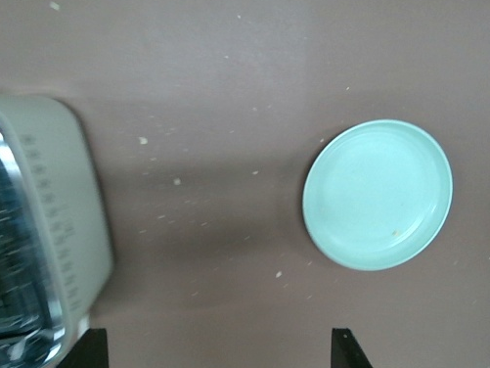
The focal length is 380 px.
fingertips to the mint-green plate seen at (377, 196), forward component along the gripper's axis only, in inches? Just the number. 13.5
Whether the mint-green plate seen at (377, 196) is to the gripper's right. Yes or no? Yes
